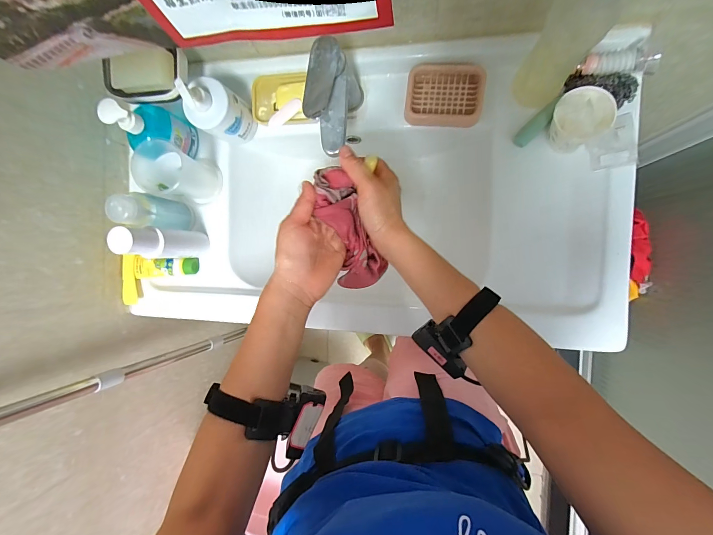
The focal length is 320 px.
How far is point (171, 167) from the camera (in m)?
0.537
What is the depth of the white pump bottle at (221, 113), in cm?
53.9
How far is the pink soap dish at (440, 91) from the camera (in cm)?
53.0
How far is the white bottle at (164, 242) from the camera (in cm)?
55.0
